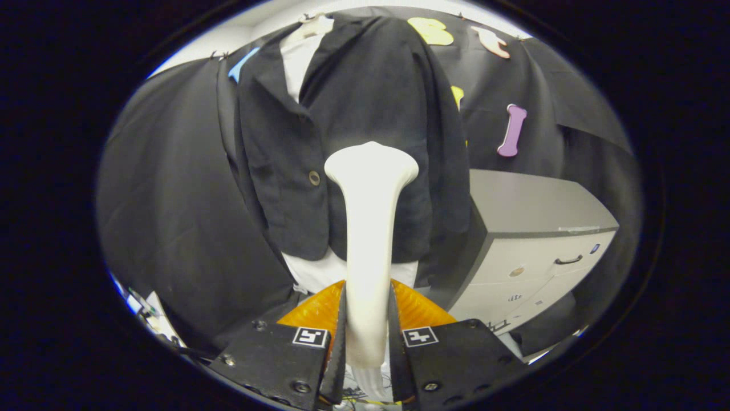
quick check: the black jacket @ <365, 115> or the white garment steamer @ <369, 228> closer to cam?
(a) the black jacket
(b) the white garment steamer
b

Please report the distance between the lens and the jacket button @ <314, 178>.
(a) 2.181 m
(b) 1.125 m
(c) 0.581 m
(d) 0.300 m
d

what is distance of the point at <361, 311> to the camera
(a) 0.161 m
(b) 0.105 m
b

please estimate depth for the point at <300, 315>
(a) 0.042 m
(b) 0.082 m
b

